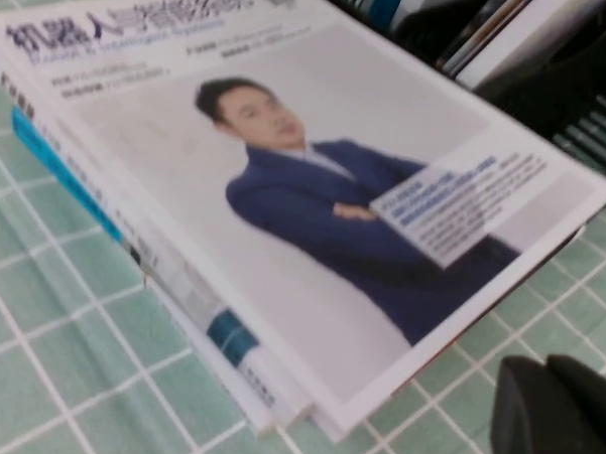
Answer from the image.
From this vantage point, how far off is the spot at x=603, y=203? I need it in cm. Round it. about 32 cm
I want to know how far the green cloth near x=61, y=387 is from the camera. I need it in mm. about 289 mm
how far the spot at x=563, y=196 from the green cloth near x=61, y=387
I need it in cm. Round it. about 26 cm
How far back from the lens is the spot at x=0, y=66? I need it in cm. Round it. about 32 cm
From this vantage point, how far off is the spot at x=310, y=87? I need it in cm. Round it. about 35 cm
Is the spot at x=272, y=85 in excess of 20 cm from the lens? yep
